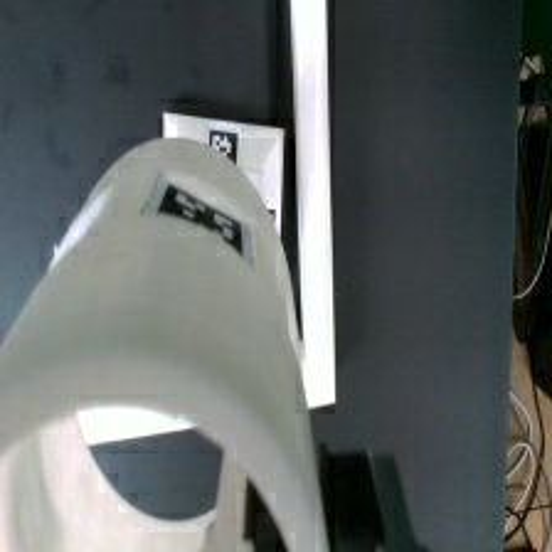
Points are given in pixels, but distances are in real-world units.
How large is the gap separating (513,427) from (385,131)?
53.61 inches

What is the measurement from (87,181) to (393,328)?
242mm

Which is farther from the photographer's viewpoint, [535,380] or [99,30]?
[535,380]

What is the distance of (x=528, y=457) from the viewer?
1.391 meters

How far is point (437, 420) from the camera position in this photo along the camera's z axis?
0.327 meters

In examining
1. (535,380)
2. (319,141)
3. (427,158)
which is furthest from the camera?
(535,380)

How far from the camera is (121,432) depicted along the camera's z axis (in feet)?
0.940

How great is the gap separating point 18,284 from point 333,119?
0.245 m

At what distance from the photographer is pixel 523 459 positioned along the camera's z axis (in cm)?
139.4

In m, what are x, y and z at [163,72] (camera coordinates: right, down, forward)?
(-0.083, -0.081, 0.281)

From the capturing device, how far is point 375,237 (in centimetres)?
30.5

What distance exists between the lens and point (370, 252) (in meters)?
0.306

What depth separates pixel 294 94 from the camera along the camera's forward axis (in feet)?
0.945

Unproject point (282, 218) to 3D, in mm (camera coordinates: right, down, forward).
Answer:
(2, -23, 297)

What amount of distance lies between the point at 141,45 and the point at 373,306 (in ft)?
0.675

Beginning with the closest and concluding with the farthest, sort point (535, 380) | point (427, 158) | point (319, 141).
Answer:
point (319, 141) < point (427, 158) < point (535, 380)

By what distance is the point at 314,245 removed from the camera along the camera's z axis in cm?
27.3

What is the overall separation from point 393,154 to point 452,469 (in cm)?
16.1

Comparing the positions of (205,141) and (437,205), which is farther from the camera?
(437,205)

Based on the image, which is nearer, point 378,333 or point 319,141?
point 319,141

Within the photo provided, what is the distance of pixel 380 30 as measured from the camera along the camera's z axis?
288mm

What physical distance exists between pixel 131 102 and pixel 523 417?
1.500 meters

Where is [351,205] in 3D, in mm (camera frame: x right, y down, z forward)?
(55, -29, 301)
